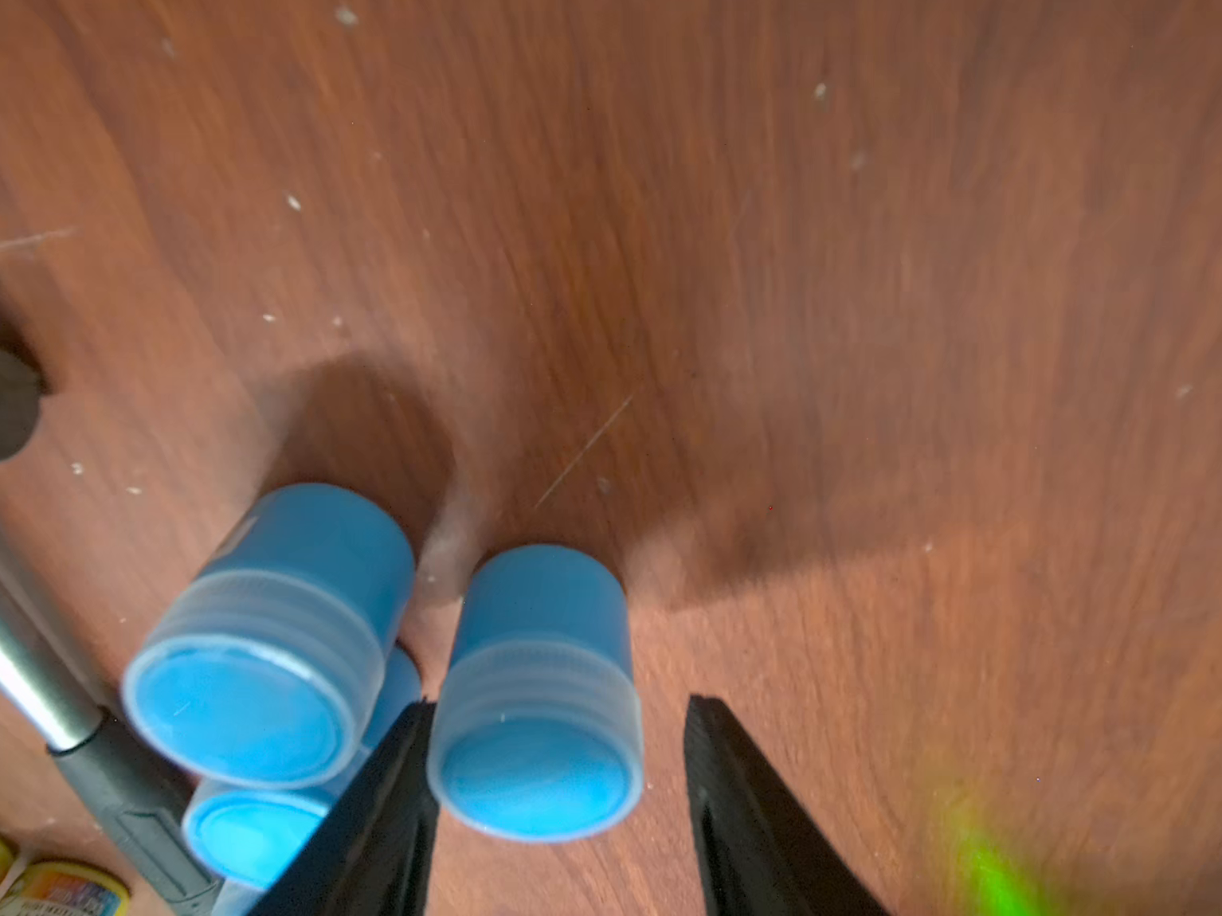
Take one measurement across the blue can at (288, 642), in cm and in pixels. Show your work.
True size ≈ 3.1 cm
Edge pixels: (195, 578), (375, 703)
Size in pixels = √((375 - 195)² + (703 - 578)²) = 219 px
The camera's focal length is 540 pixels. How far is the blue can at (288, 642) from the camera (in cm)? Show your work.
Distance from the camera = focal length × true size / size in pixels = 540 × 3.1 / 219 = 7.6 cm
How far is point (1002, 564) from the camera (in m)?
0.10
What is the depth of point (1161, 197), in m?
0.07
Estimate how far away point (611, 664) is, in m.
0.08
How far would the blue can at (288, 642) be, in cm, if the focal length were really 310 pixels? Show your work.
Distance from the camera = focal length × true size / size in pixels = 310 × 3.1 / 219 = 4.4 cm
